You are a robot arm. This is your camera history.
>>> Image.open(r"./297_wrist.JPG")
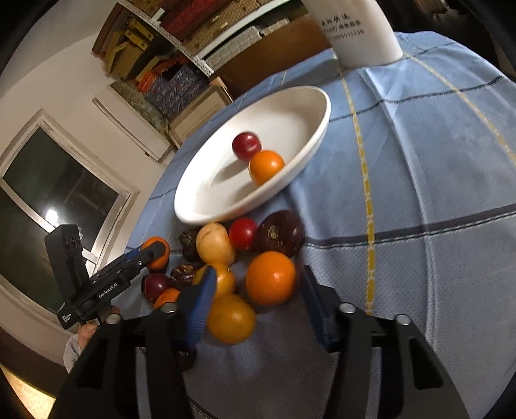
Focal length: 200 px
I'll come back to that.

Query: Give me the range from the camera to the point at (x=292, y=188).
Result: Maybe 19.0 cm.
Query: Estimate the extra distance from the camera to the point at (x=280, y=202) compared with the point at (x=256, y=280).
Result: About 7.0 cm further away.
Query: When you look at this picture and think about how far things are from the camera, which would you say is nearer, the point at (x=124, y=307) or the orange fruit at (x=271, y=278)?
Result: Should be the orange fruit at (x=271, y=278).
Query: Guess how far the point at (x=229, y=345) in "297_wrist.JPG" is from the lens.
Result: Looks like 13.7 cm.
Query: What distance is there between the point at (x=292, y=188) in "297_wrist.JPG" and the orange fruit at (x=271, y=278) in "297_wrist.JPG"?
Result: About 10.0 cm apart.
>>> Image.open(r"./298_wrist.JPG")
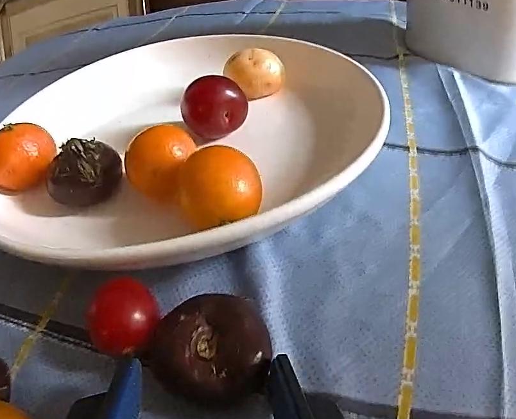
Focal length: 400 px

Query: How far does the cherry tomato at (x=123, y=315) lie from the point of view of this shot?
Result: That's 12.8 cm.
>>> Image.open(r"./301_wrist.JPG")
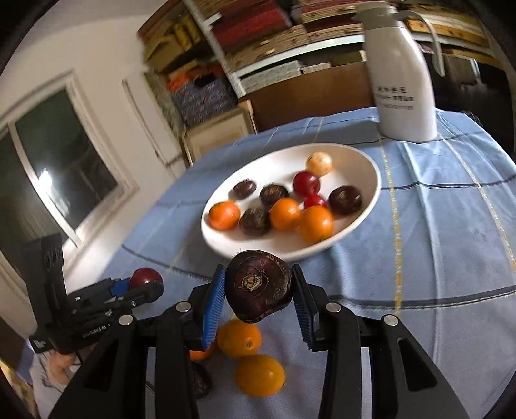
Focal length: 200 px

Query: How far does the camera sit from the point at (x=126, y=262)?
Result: About 36.9 cm.
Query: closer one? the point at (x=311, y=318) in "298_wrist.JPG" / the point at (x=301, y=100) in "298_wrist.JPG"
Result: The point at (x=311, y=318) in "298_wrist.JPG", I think.
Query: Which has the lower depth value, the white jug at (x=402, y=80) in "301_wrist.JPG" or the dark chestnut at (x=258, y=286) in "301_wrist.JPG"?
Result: That would be the dark chestnut.
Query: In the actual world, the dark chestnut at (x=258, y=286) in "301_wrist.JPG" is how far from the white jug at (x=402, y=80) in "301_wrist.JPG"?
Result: Straight line: 39.7 cm.
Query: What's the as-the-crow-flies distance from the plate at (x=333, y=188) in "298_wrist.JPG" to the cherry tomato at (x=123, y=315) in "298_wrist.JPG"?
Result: Straight line: 9.0 cm.
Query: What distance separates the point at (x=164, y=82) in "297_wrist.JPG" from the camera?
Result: 113.2 cm from the camera.
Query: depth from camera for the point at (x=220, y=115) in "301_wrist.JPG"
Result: 124.1 cm.
